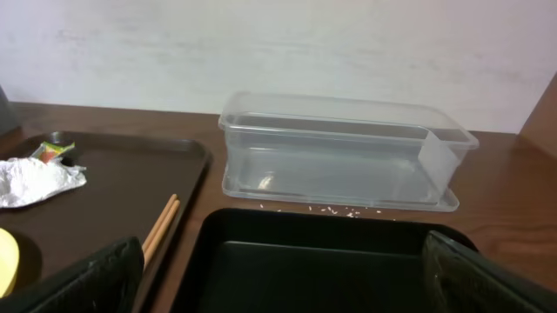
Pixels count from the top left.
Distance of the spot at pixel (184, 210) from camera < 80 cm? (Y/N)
Y

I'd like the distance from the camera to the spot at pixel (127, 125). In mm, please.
548 mm

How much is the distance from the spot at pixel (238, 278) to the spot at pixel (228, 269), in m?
0.014 m

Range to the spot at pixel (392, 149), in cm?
38.3 cm

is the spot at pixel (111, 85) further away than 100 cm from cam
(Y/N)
N

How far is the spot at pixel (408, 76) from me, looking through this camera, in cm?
57.0 cm

